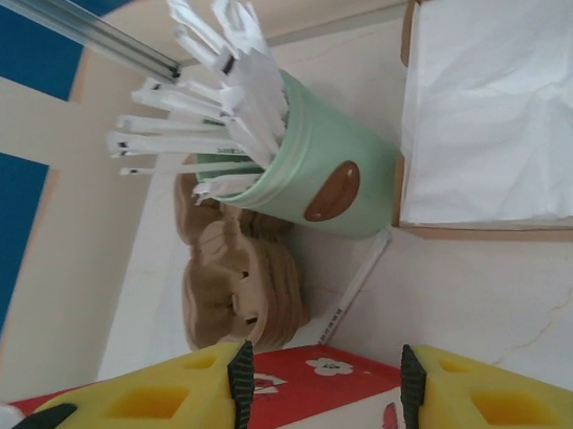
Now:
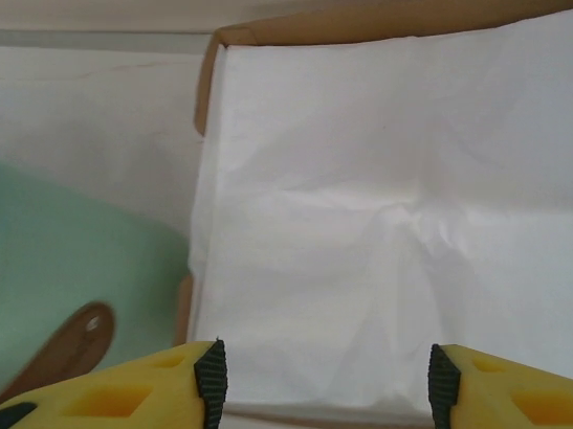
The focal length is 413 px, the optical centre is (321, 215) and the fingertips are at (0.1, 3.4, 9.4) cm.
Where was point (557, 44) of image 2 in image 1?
out of view
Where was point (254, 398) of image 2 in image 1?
[445, 220]
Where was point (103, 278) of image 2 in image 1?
[352, 152]
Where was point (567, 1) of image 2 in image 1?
out of view
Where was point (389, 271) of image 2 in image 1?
[543, 132]
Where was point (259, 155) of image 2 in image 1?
[445, 71]
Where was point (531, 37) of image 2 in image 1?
out of view
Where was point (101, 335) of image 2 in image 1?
[353, 183]
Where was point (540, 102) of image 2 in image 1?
out of view
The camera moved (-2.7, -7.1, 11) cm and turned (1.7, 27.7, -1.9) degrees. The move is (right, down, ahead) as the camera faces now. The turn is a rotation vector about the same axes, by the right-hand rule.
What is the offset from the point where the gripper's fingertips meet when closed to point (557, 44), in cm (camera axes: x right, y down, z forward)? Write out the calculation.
In image 1: out of view, so can't triangulate
Depth ≈ 19.5 cm
Right of the camera ≈ 11.3 cm
Down from the camera ≈ -8.2 cm
From the fingertips = (right, down, depth) - fingertips = (11.3, -8.2, 19.5) - (0.1, 3.4, 9.4) = (11.2, -11.6, 10.1) cm
Between the fingers? no
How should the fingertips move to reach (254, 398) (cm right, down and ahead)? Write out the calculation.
In image 1: (445, 220)
Lens distortion: small
Corrected for the turn = (445, 220) rotated by (-1.7, -27.7, 1.9) degrees = (240, 233)
Shift in y = 233 - 398 = -165 px
Pixels from centre = 233 - 215 = 18 px
Depth = (focal length × move down - pixels from centre × move ahead) / shift = (413 × (-7.1) - 18 × 11) / (-165) = (-2932.3 - 198) / (-165) = -3130.3 / (-165) = 19.0 cm
Right of the camera = (x - centre x) × depth / focal length = (254 - 321) × 19.0 / 413 = -3.1 cm
Down from the camera = (y - centre y) × depth / focal length = (398 - 215) × 19.0 / 413 = 8.4 cm
From the fingertips = (right, down, depth) - fingertips = (-3.1, 8.4, 19.0) - (0.1, 3.4, 9.4) = (-3.2, 5.0, 9.6) cm
Between the fingers? no
